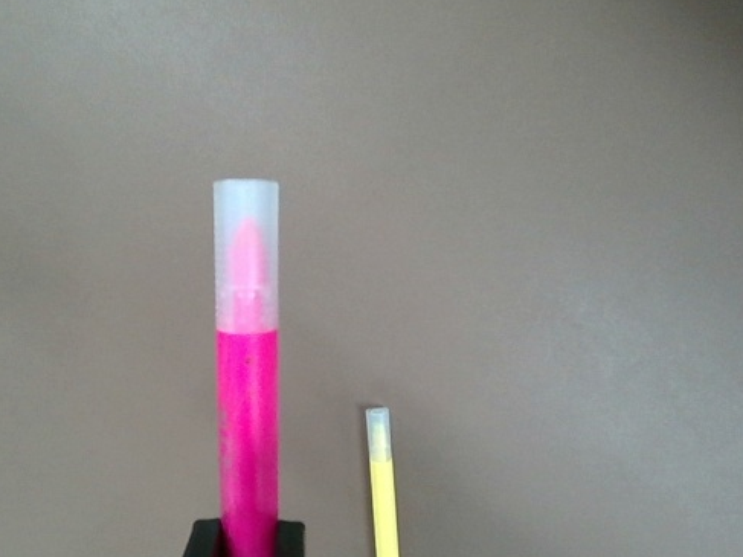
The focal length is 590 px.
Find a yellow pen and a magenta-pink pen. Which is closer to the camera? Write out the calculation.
Yellow pen: pixel (382, 496), depth ~ 40.5 cm
Magenta-pink pen: pixel (244, 418), depth ~ 14.2 cm
Depths: 14.2 < 40.5
Closer: magenta-pink pen
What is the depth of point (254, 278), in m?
0.136
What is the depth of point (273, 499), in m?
0.150
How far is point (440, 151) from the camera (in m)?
0.367
